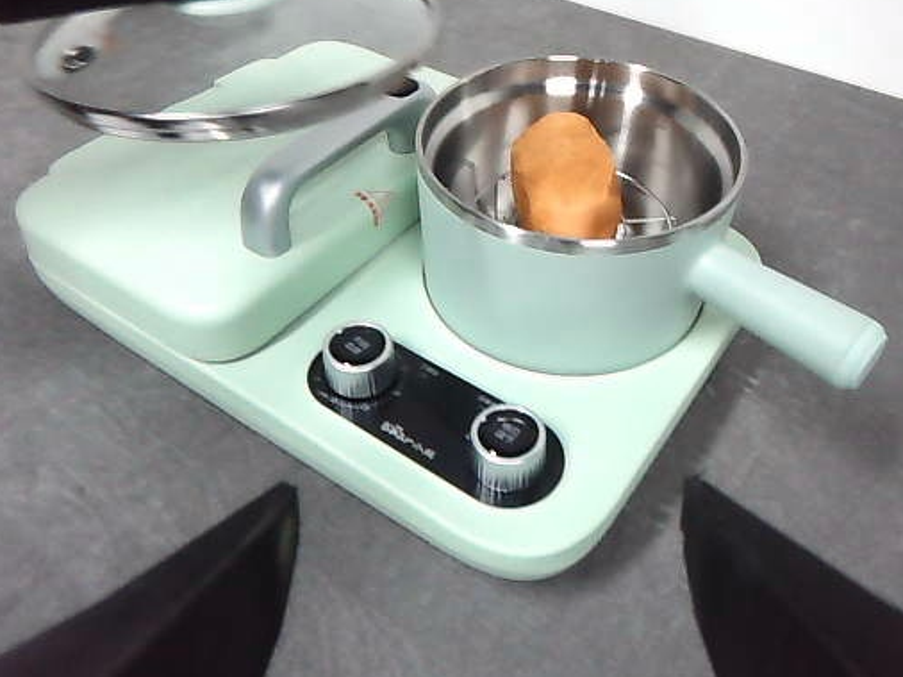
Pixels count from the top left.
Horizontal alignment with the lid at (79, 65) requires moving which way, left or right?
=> left
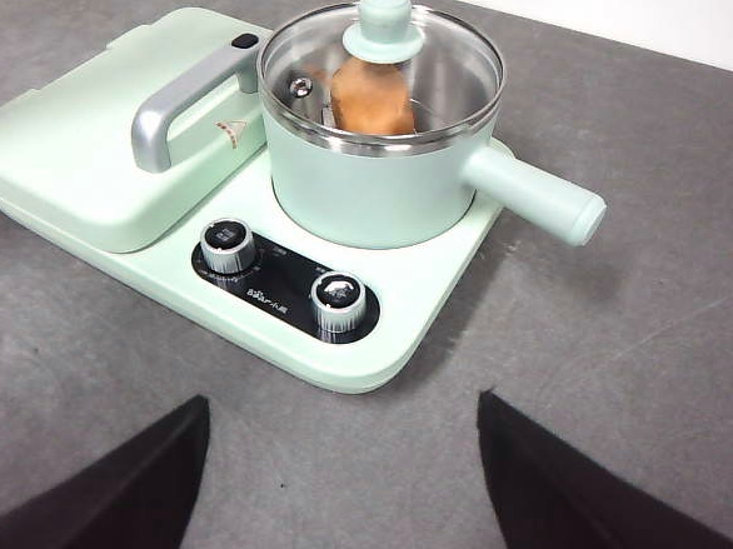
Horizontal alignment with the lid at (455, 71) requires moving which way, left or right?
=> right
